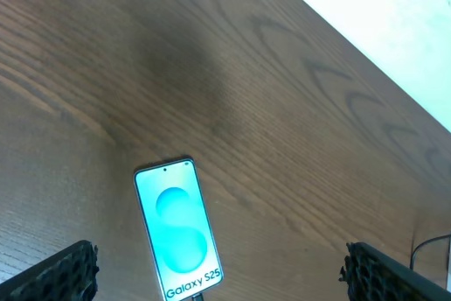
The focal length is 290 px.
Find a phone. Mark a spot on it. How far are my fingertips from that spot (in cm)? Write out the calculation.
Where the fingertips would meet: at (217, 258), depth ≈ 9.5 cm
Phone: at (189, 269), depth ≈ 30.9 cm
Ahead = object depth − fingertip depth = 30.9 − 9.5 = 21.4 cm
Right of the fingertips ≈ -3.3 cm
Down from the fingertips ≈ 8.8 cm
Distance = √(ahead² + right² + down²) = √(21.4² + (-3.3)² + 8.8²) = 23.4 cm
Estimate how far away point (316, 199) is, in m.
0.417
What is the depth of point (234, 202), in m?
0.355
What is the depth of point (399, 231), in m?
0.495
